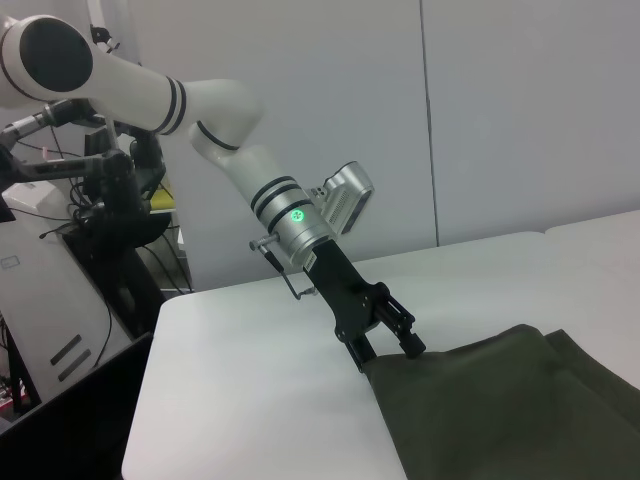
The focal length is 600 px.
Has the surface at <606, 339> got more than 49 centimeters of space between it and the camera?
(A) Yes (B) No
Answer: A
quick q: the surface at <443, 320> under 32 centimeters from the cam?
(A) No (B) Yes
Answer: A
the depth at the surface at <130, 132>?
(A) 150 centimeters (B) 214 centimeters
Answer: B
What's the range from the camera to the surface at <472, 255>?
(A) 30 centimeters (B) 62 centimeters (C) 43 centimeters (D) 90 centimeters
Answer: D
